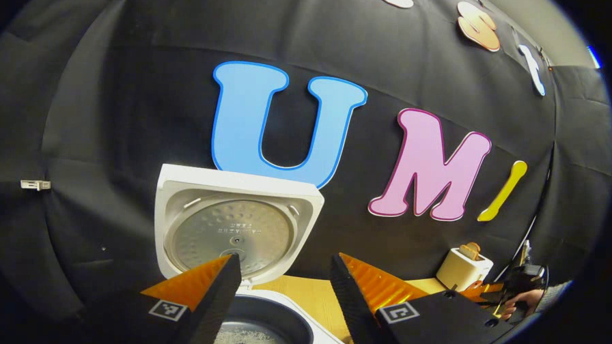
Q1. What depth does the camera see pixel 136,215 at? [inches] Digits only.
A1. 18.4

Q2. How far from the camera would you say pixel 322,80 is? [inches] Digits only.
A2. 16.9

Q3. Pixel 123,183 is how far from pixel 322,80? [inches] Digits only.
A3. 23.3

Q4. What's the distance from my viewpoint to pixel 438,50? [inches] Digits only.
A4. 16.8

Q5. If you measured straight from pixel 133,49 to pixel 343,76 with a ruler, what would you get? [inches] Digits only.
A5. 21.8

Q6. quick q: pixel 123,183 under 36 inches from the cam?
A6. yes

